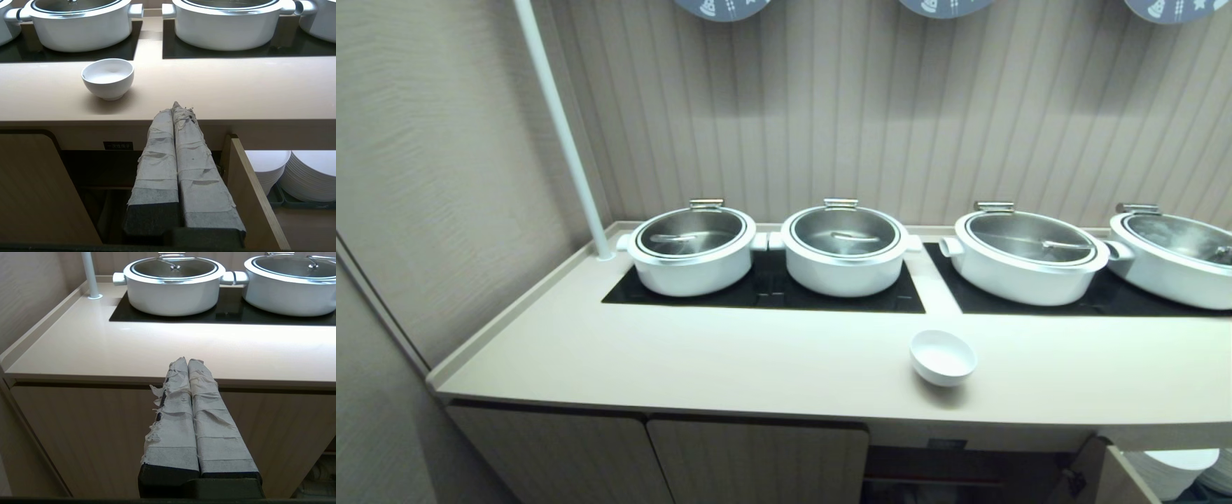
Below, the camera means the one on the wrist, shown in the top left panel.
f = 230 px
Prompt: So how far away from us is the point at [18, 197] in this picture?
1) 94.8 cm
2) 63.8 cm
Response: 2

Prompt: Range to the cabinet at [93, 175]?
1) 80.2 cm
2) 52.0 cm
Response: 1

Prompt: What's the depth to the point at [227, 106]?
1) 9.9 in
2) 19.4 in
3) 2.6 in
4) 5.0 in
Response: 2

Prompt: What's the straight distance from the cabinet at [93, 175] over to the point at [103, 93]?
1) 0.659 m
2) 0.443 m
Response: 2

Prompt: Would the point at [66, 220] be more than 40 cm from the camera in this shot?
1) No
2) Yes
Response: 2

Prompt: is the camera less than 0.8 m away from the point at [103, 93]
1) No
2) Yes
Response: 2

